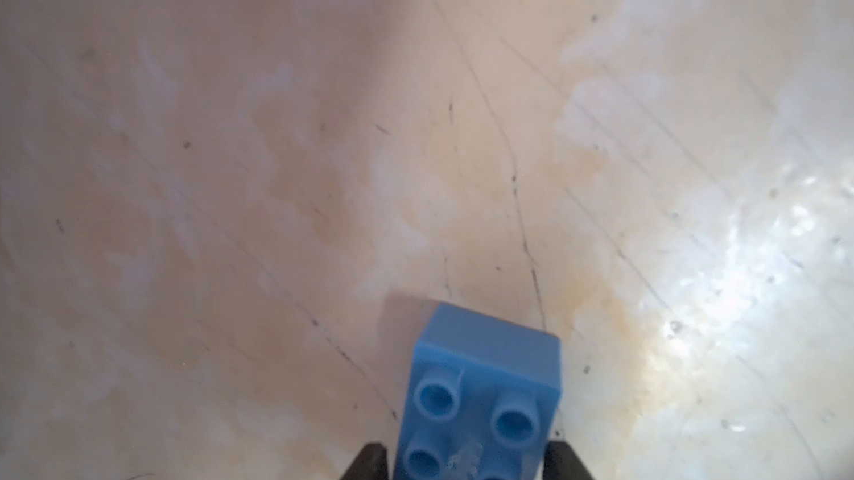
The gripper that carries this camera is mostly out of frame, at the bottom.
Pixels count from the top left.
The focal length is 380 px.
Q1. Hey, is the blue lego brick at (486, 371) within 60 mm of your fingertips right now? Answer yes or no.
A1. yes

